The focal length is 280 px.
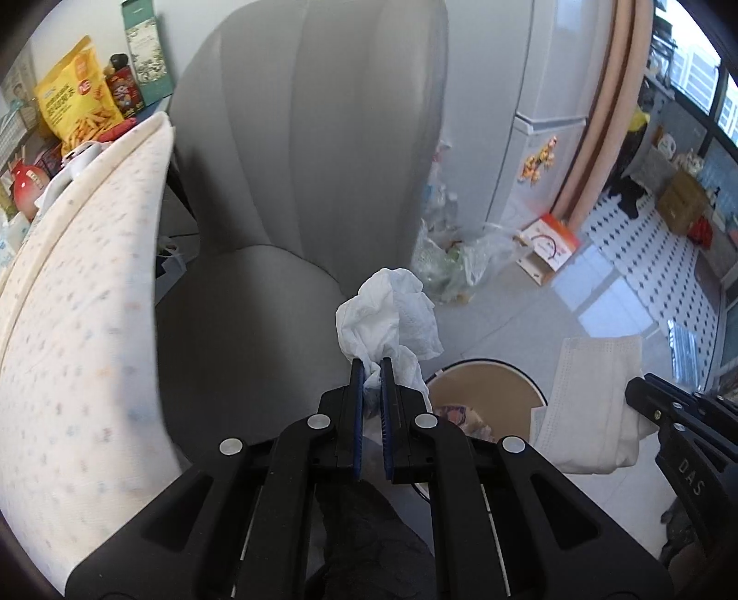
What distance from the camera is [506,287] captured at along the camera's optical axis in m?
0.959

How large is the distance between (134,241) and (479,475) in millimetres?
237

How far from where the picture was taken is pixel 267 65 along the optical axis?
0.927ft

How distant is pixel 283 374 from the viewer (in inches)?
15.44

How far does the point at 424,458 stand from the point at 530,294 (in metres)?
1.050

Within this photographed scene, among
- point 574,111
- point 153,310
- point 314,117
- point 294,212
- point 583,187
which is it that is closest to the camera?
point 153,310

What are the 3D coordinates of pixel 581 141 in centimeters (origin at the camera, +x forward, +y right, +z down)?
(71.3, 79.1, -57.1)

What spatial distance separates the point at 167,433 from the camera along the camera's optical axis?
10.5 cm

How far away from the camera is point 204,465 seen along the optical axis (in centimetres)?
5.5

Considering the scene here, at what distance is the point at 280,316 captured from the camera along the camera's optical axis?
44.1 cm

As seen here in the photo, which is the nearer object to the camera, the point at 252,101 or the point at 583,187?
the point at 252,101

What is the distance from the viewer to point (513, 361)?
814 millimetres

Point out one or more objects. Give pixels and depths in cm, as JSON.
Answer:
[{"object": "bin", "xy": [531, 393], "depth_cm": 38.5}, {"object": "crumpled tissue", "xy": [388, 319], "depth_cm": 13.5}]

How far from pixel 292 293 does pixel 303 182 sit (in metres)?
0.184

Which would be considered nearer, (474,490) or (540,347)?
(474,490)

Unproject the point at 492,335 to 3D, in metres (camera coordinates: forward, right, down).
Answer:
(0.866, 0.407, 0.130)

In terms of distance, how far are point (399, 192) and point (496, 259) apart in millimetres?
671

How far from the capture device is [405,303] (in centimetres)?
14.8
